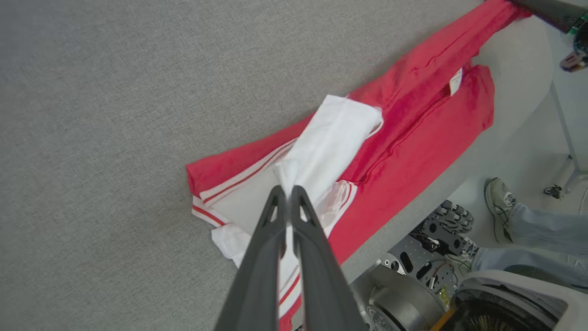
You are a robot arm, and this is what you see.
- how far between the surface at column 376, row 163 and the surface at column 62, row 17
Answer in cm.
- Around 32.5cm.
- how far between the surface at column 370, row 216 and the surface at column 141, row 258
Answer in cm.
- Around 23.4cm.
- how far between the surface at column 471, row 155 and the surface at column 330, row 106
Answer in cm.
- Around 31.3cm.
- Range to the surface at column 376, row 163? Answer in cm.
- Around 25.9cm.
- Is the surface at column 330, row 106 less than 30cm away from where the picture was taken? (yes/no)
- Yes.
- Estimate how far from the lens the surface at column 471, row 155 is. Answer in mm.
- Around 350mm.
